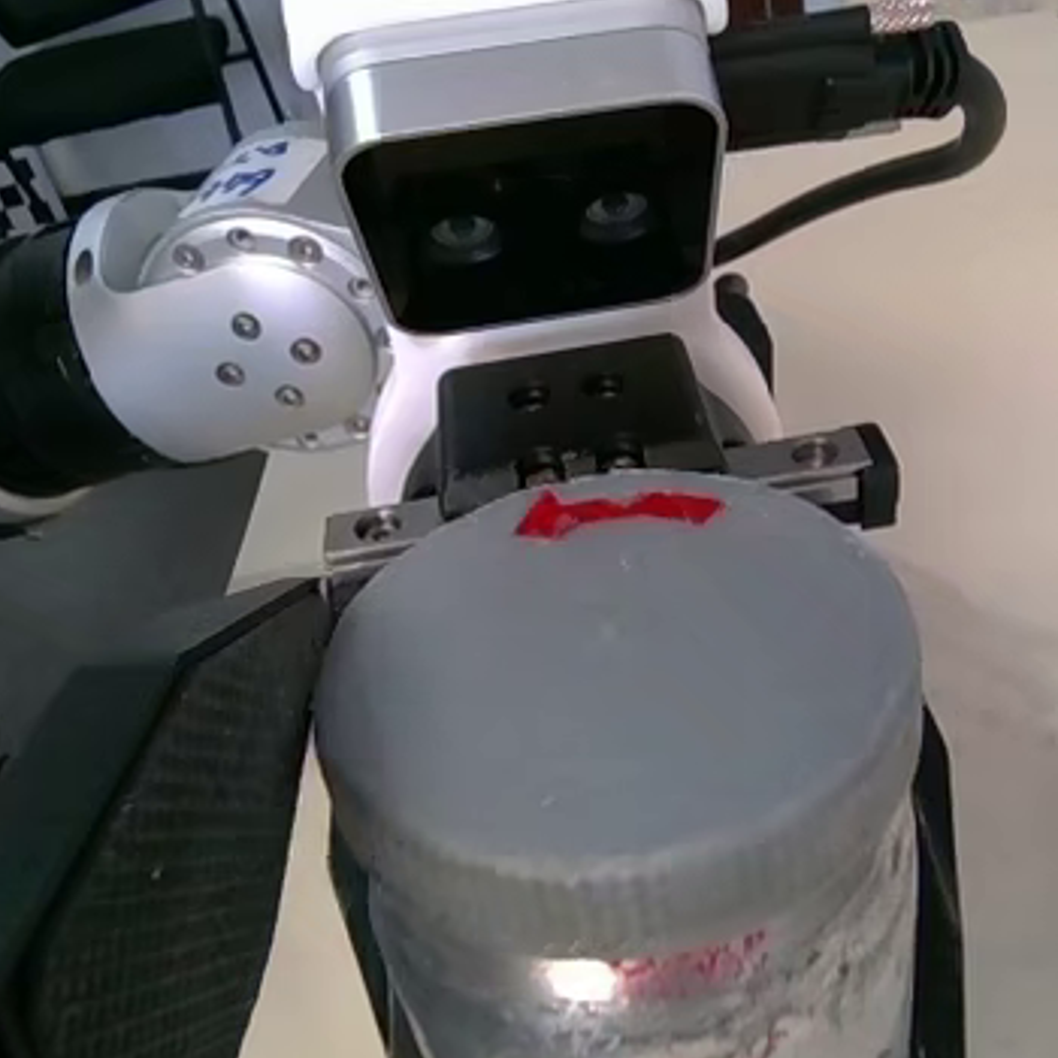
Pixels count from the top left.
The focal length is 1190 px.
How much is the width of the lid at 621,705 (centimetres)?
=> 4.6
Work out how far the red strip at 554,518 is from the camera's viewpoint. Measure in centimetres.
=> 10.8
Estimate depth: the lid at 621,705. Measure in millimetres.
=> 88
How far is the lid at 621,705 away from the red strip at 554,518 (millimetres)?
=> 25
